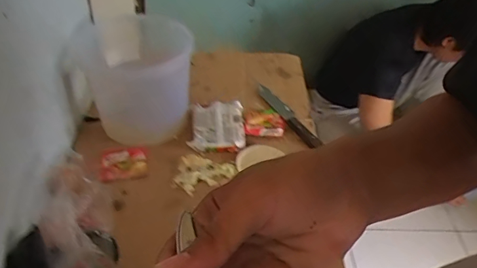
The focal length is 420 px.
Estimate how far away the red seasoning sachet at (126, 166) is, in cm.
78.5
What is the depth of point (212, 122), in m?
0.831
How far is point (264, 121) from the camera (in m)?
0.876
